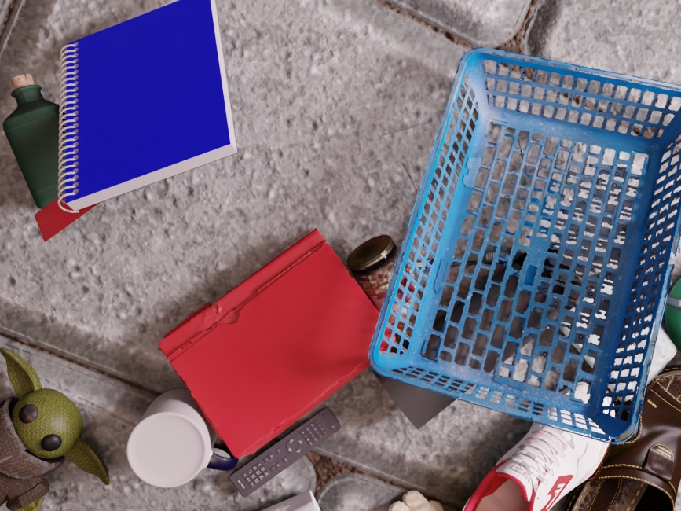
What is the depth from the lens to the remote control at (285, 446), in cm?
82.8
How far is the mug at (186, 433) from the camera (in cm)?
77.0
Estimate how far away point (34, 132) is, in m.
0.70
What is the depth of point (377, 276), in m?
0.76
